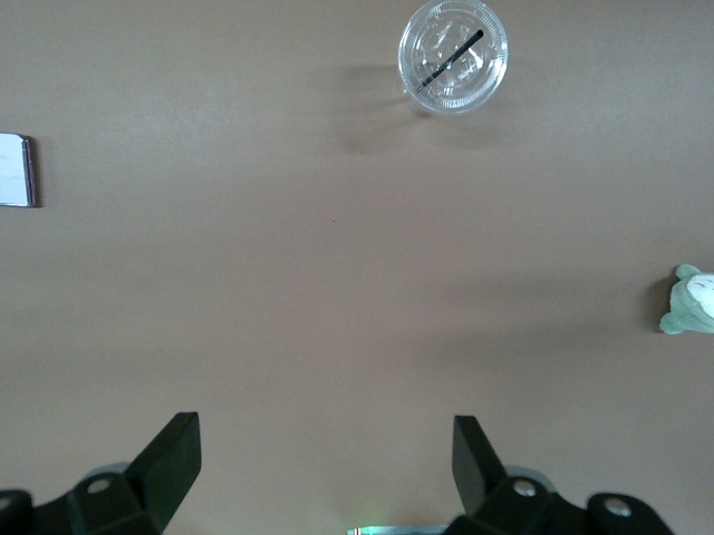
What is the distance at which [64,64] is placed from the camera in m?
0.509

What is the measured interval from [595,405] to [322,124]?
539 mm

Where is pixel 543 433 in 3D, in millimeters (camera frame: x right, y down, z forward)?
(266, 237, 619)

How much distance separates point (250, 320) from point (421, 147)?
0.315 meters

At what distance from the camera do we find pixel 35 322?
57.4 centimetres

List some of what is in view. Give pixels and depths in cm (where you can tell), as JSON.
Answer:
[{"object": "clear lidded cup", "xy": [452, 56]}, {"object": "grey-green plush", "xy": [692, 301], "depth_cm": 52.9}]

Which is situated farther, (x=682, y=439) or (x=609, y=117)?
(x=682, y=439)

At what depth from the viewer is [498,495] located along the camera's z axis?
0.103m

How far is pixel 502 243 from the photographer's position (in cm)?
56.1

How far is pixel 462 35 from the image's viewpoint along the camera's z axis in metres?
0.381

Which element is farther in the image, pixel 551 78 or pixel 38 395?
pixel 38 395

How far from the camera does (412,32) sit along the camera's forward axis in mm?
377

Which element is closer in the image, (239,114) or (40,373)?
(239,114)

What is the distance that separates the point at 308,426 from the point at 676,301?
521 millimetres

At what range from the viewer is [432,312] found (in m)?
0.579

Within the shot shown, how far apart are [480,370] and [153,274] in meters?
0.459

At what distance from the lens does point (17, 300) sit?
56.7cm

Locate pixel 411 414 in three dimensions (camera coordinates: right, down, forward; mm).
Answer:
(72, 205, 610)
